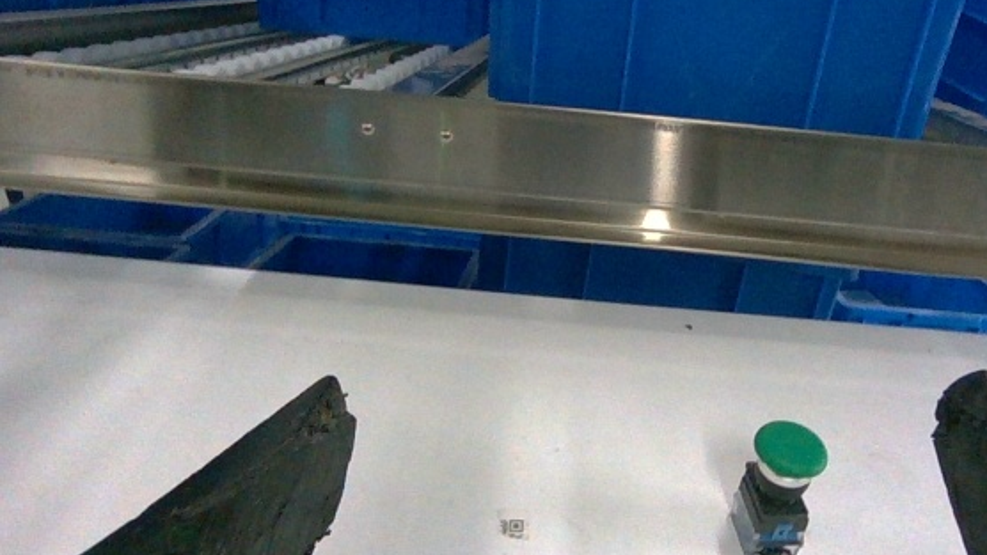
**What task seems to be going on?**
The gripper seems to be approaching a small black device with a round green top, perhaps to press it or pick it up.

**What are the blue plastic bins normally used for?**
They are normally used for storing and carrying items.

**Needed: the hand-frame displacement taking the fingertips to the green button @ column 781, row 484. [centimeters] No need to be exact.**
9 right, then 22 down, then 18 forward

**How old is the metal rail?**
The photo can't show how old the metal rail is.

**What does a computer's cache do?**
It keeps frequently used data close at hand so it can be accessed faster.

